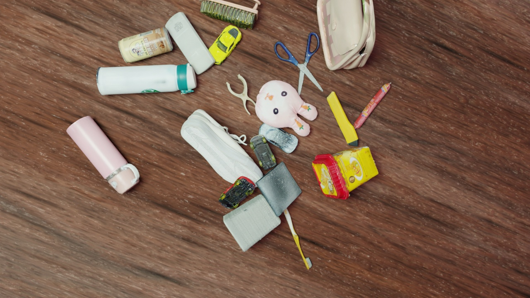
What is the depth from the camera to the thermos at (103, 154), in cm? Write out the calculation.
Edges: (74, 121), (132, 187)
Actual size across the view ≈ 20.9 cm
Apparent size = √((132 − 74)² + (187 − 121)²) = 88 px
Focal length ≈ 380 px
Distance from the camera = focal length × actual size / apparent size = 380 × 20.9 / 88 = 90.2 cm
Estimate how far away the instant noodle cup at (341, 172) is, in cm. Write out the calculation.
Edges: (318, 182), (374, 161)
Actual size across the view ≈ 14.8 cm
Apparent size = √((374 − 318)² + (182 − 161)²) = 60 px
Distance from the camera = focal length × actual size / apparent size = 380 × 14.8 / 60 = 93.7 cm
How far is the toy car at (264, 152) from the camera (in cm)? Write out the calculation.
Edges: (255, 136), (270, 168)
Actual size across the view ≈ 9.0 cm
Apparent size = √((270 − 255)² + (168 − 136)²) = 35 px
Distance from the camera = focal length × actual size / apparent size = 380 × 9.0 / 35 = 97.7 cm
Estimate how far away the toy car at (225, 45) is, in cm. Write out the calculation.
Edges: (240, 31), (214, 63)
Actual size across the view ≈ 10.1 cm
Apparent size = √((240 − 214)² + (63 − 31)²) = 41 px
Distance from the camera = focal length × actual size / apparent size = 380 × 10.1 / 41 = 93.6 cm
